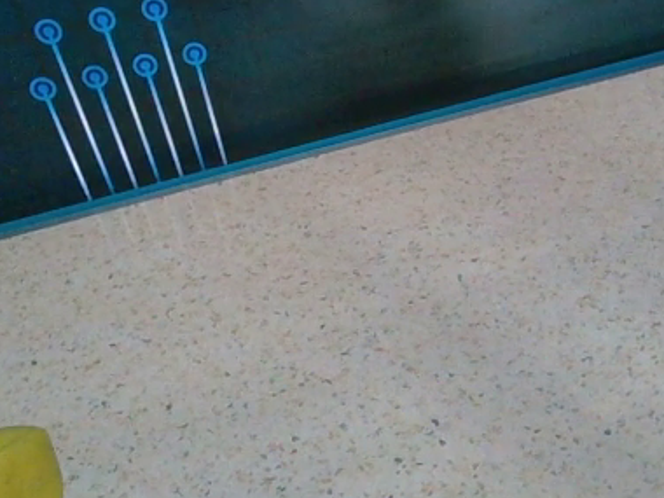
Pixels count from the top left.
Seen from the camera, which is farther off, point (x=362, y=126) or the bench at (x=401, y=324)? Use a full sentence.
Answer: Of point (x=362, y=126) and the bench at (x=401, y=324), the one with the larger depth is point (x=362, y=126).
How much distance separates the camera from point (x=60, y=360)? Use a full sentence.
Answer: Seen from the camera, point (x=60, y=360) lies at a depth of 40.4 cm.
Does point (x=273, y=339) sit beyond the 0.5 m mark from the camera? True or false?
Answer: False.
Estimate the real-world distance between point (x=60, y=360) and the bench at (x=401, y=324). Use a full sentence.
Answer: The straight-line distance between point (x=60, y=360) and the bench at (x=401, y=324) is 19.7 cm.
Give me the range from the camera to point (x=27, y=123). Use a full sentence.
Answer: Point (x=27, y=123) sits 51.4 cm from the camera.
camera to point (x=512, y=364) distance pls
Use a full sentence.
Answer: The estimated depth of point (x=512, y=364) from the camera is 34.8 cm.
